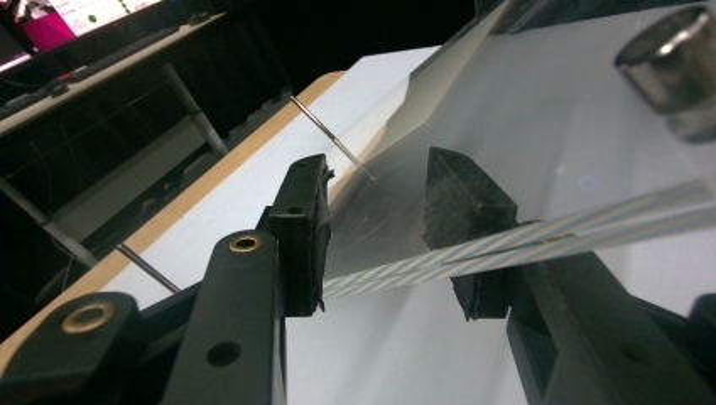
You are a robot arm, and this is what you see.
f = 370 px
depth at the point at x=147, y=294 (feet)	1
relative depth the point at x=184, y=81 wrt the point at x=93, y=43 (feet)	2
the point at x=71, y=218 distance from lens (feet)	5
the point at x=107, y=59 farther than the point at x=289, y=331 by (feet)	4
the point at x=157, y=292 distance to camera (feet)	1
true distance the point at x=184, y=81 to the point at x=71, y=218 (feet)	3
